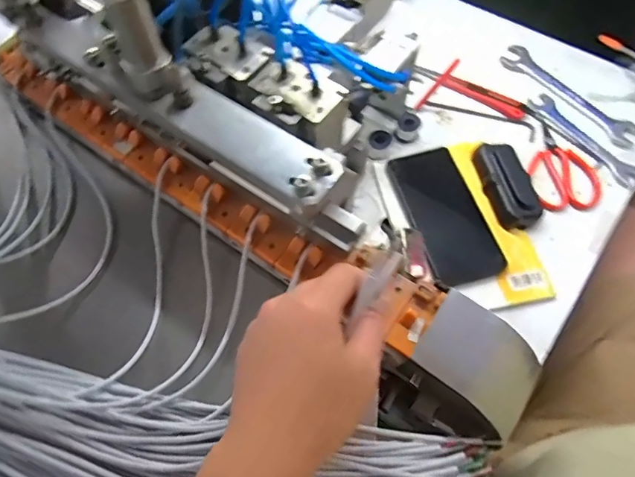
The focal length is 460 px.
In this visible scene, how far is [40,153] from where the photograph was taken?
0.42 meters

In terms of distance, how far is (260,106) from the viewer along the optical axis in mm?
367

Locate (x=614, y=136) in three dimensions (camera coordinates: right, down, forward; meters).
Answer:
(0.363, -0.125, 0.588)

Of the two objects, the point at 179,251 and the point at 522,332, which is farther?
the point at 522,332

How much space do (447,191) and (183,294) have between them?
32.0 cm

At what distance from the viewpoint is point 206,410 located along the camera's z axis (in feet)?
1.05

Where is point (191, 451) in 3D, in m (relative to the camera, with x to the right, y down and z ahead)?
(-0.084, 0.141, 0.302)

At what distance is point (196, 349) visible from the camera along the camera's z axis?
1.136 ft

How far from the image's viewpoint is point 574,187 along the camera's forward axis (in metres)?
0.55

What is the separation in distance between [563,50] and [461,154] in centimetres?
23.6

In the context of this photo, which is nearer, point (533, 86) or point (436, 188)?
point (436, 188)

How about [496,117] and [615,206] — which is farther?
[496,117]

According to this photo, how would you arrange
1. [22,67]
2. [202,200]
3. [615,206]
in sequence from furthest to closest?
[615,206]
[22,67]
[202,200]

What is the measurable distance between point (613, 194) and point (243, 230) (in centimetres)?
43.0

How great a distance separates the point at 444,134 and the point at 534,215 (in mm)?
149

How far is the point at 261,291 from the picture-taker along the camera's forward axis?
0.37m

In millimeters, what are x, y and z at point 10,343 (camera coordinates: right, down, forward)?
(-295, 101, 426)

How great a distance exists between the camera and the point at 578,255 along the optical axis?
1.694 feet

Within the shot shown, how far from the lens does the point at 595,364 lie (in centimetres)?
55.3

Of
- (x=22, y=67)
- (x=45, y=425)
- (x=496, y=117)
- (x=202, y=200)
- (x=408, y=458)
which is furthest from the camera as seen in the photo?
(x=496, y=117)

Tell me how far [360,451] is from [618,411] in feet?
1.21

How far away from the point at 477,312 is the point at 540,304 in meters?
0.19

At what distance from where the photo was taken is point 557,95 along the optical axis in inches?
24.20
